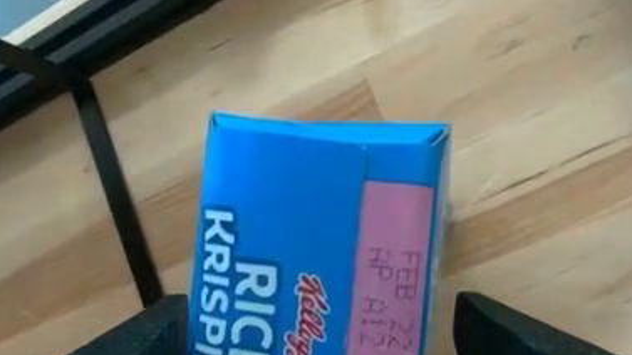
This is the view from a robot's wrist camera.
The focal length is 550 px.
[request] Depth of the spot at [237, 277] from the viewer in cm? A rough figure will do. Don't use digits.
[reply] nine centimetres
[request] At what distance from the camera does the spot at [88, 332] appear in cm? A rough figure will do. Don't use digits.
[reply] twenty-three centimetres
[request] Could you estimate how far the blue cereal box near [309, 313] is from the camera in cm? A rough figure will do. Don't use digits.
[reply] eight centimetres
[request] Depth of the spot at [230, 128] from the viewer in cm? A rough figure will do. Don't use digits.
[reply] nine centimetres
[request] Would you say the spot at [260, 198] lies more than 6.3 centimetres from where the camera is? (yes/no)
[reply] yes
